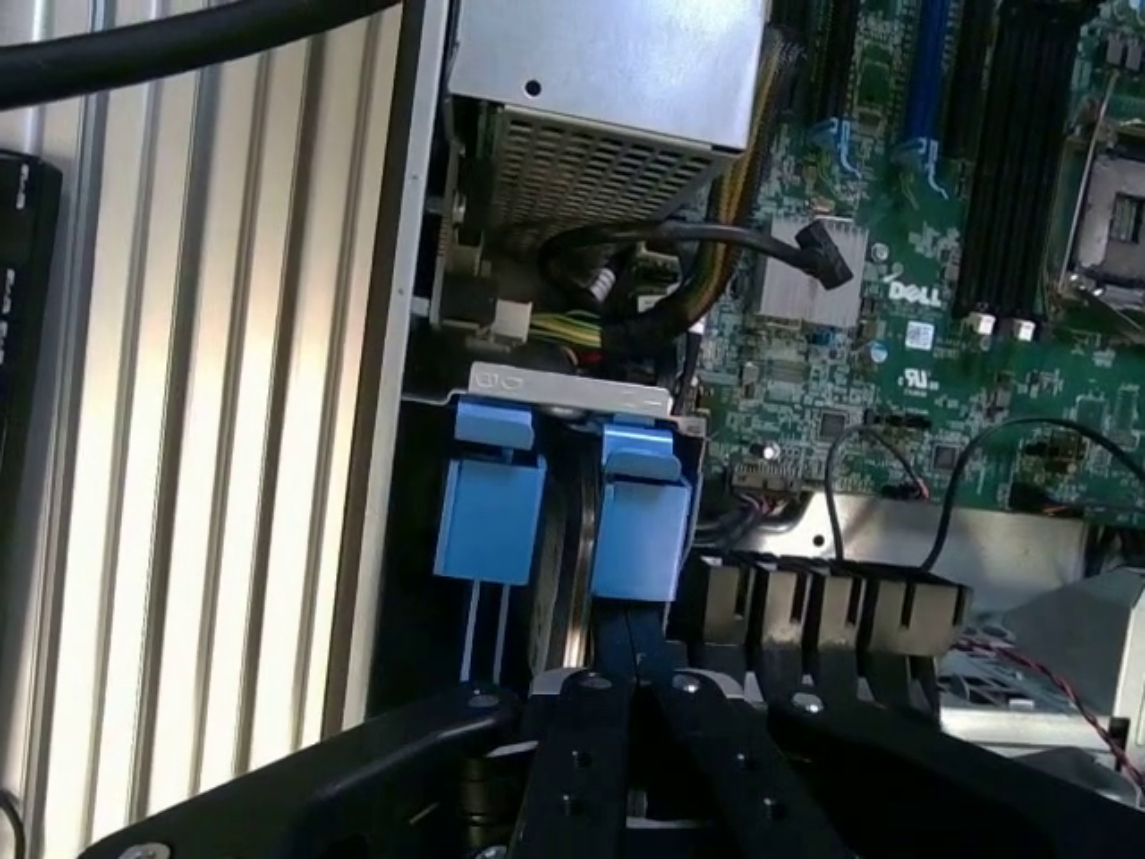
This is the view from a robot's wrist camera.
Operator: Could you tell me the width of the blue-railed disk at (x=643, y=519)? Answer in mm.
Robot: 20 mm
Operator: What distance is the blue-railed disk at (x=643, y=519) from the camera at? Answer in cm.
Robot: Roughly 15.9 cm from the viewpoint.
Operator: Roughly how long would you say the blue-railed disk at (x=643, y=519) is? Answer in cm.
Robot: Around 4.0 cm, longest side.
